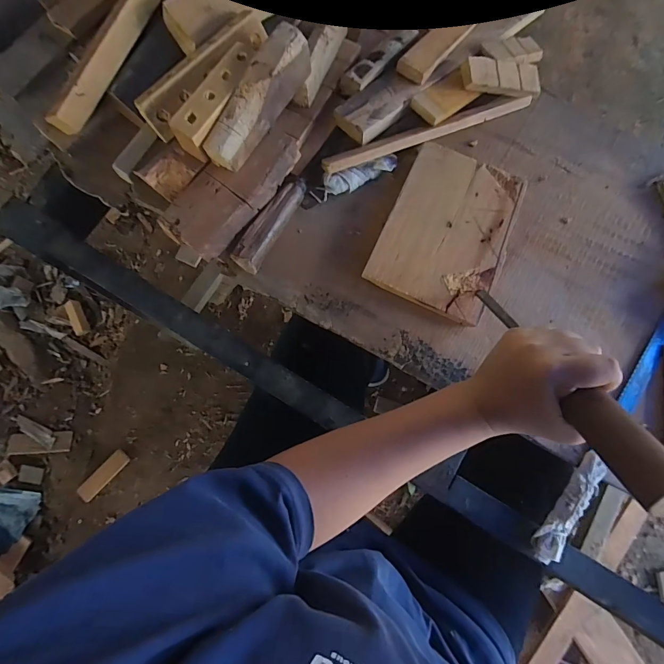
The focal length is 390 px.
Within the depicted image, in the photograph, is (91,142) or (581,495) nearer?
(581,495)

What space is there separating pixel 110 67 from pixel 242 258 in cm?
25.6

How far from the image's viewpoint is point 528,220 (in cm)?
47.0

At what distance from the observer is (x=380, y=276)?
42.7 centimetres

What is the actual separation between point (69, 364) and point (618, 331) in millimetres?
1316

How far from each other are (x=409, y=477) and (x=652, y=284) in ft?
1.230

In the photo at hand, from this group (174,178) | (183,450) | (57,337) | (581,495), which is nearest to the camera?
(581,495)

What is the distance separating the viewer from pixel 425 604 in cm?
41.2

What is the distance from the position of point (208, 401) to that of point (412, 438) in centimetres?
88.3

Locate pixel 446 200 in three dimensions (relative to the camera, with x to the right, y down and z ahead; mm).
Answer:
(132, -152, 453)

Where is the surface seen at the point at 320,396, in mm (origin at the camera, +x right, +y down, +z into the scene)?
(-13, 70, 428)

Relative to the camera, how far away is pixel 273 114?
42.7 centimetres

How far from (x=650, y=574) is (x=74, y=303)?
1.759m

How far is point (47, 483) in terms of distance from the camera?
1.056 m

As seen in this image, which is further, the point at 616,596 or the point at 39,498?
the point at 39,498

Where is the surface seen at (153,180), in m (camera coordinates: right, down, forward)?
(-0.198, -0.169, 0.435)

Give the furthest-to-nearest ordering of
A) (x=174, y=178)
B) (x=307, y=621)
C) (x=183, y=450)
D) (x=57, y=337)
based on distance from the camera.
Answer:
(x=57, y=337)
(x=183, y=450)
(x=174, y=178)
(x=307, y=621)

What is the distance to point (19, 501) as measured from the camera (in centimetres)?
106.2

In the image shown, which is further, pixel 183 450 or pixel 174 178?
pixel 183 450

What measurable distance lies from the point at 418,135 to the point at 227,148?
224 mm

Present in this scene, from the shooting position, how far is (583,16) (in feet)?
4.932

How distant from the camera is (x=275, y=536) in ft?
0.902

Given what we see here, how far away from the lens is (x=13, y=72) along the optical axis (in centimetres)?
47.6
